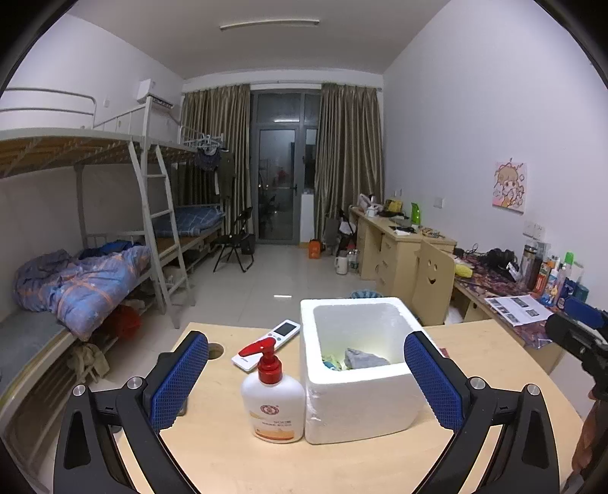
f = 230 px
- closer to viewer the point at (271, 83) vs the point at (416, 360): the point at (416, 360)
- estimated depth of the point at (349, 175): 3.41 m
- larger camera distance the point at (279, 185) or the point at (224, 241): the point at (279, 185)
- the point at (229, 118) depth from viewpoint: 3.05 m
